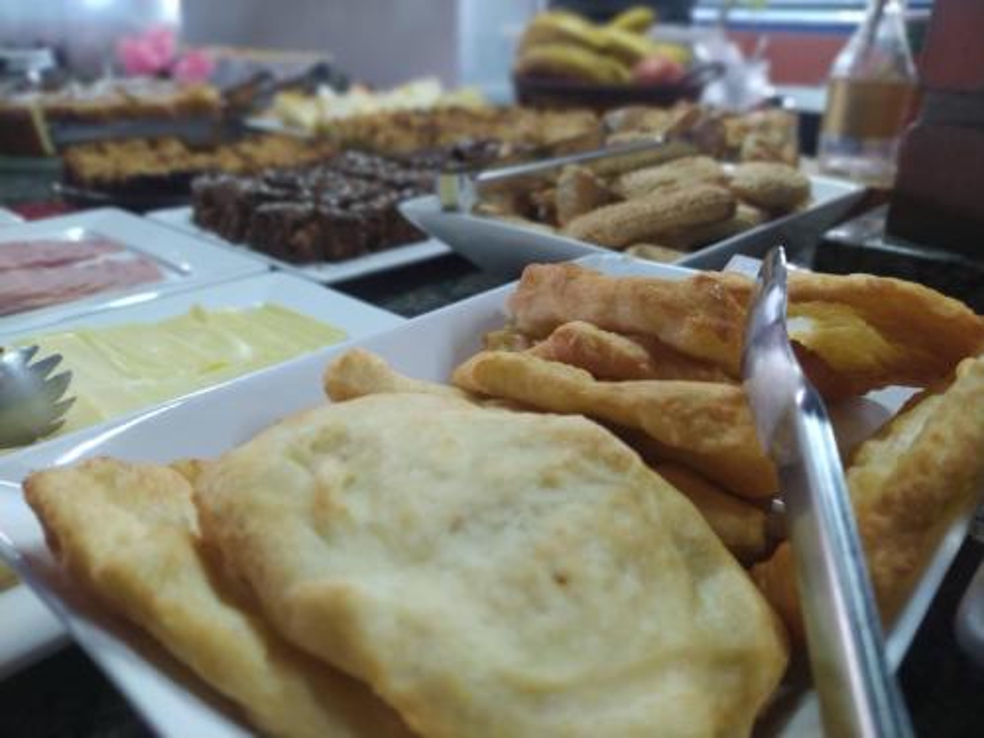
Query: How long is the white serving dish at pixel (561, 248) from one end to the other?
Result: 11.0 inches
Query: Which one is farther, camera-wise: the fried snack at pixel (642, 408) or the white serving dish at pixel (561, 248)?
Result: the white serving dish
